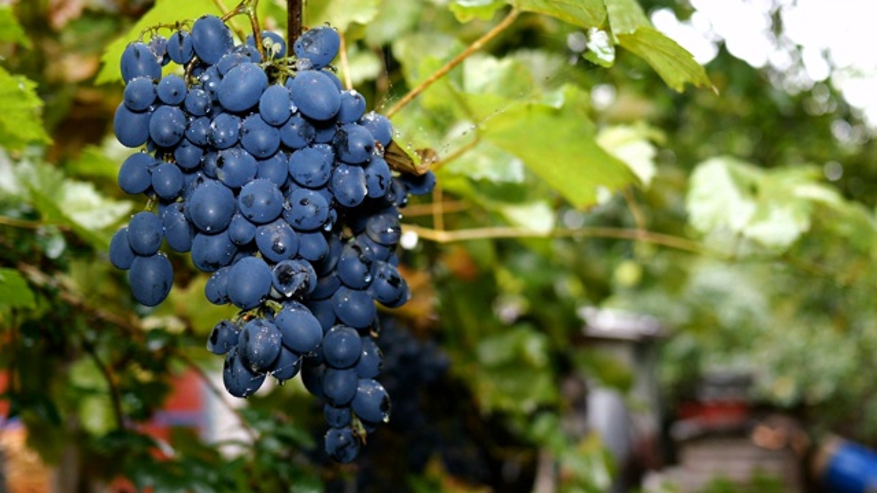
The real-world width of the grape bunch is close to 10 cm.
To grasp the blue grape located at column 151, row 278, the gripper must open about 2 cm.
Lengthwise, the grape bunch comes in at around 16 cm.
Of the pair the grape bunch and the grape stem located at column 455, row 62, the one farther out is the grape stem.
